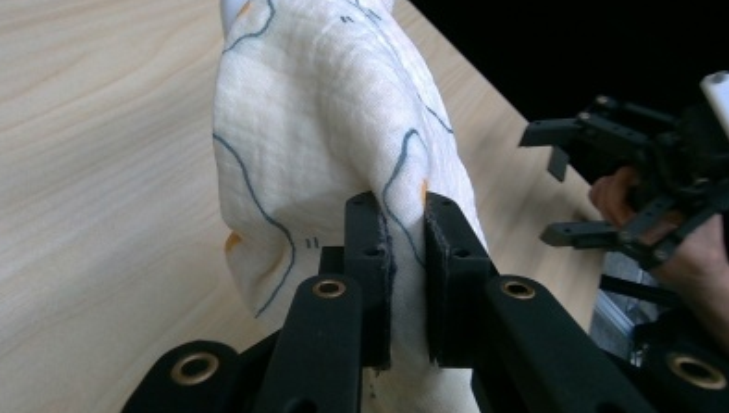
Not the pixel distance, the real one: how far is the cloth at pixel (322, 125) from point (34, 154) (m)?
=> 0.169 m.
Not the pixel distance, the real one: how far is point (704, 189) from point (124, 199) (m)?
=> 0.342 m.
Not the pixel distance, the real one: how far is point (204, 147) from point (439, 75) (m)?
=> 0.246 m.
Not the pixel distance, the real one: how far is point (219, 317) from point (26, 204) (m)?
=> 0.100 m.
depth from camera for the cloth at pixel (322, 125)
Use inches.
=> 4.1 in.
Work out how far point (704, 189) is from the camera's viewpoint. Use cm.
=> 25.5 cm.
